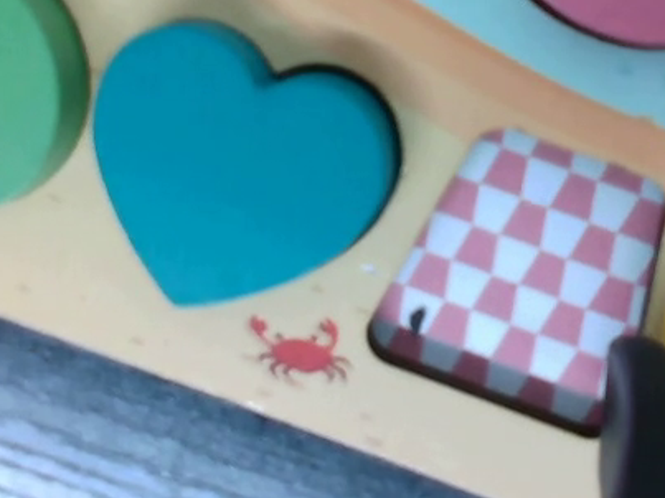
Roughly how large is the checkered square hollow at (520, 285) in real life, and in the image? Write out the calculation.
Real size ≈ 3.3 cm
Edge pixels: (480, 391), (571, 153)
Size in the image = sqrt((571 - 480)^2 + (391 - 153)^2) = 255 px
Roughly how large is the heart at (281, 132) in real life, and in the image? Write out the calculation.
Real size ≈ 3.4 cm
Edge pixels: (111, 197), (380, 96)
Size in the image = sqrt((380 - 111)^2 + (197 - 96)^2) = 287 px
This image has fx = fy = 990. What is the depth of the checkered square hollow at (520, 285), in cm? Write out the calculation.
Depth = focal length * real size / size in the image = 990 * 3.3 / 255 = 12.8 cm
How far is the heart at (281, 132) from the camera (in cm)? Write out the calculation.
Depth = focal length * real size / size in the image = 990 * 3.4 / 287 = 11.7 cm
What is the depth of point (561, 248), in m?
0.121
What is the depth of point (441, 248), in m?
0.122
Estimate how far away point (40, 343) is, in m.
0.134
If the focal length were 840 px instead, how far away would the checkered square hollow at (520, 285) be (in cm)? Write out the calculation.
Depth = focal length * real size / size in the image = 840 * 3.3 / 255 = 10.9 cm
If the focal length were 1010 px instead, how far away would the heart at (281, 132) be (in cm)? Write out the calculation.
Depth = focal length * real size / size in the image = 1010 * 3.4 / 287 = 12.0 cm
